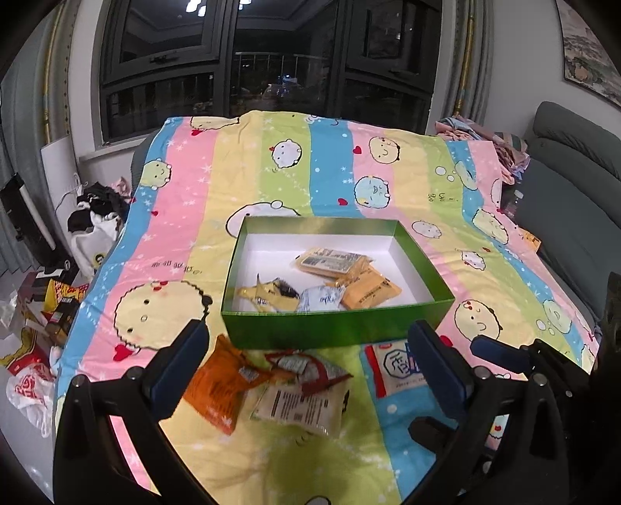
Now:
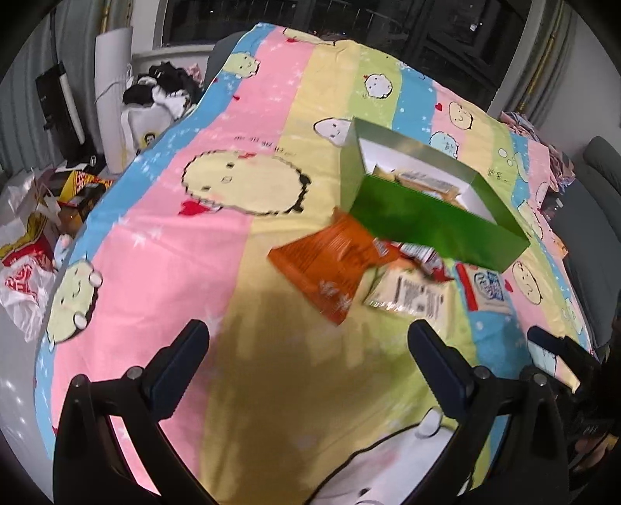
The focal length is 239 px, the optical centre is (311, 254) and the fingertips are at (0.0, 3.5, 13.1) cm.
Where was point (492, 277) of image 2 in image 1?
[410, 350]
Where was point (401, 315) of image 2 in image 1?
[280, 424]
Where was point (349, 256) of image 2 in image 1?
[217, 390]
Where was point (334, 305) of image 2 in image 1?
[221, 422]
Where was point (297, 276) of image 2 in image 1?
[193, 402]
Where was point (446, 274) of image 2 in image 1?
[330, 378]
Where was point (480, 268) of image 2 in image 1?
[396, 342]
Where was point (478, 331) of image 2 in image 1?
[390, 414]
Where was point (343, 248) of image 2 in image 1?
[210, 386]
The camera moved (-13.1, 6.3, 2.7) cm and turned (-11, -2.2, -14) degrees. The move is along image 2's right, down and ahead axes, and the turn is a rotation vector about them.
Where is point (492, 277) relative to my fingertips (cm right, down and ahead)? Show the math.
In image 1: (410, 350)
Lens distortion: too large to triangulate
Depth: about 24.9 cm
Right of the camera: about 24.2 cm
Down from the camera: about 3.2 cm
Offset = (right, down, depth) - fingertips = (24.2, 3.2, 24.9) - (0.0, 3.5, 13.1) = (24.2, -0.3, 11.8) cm
Between the fingers? no
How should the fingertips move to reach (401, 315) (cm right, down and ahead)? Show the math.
In image 1: (280, 424)
Lens distortion: too large to triangulate
Depth: about 18.5 cm
Right of the camera: about 7.5 cm
Down from the camera: about 5.1 cm
Offset = (right, down, depth) - fingertips = (7.5, 5.1, 18.5) - (0.0, 3.5, 13.1) = (7.5, 1.6, 5.4) cm
Between the fingers? no
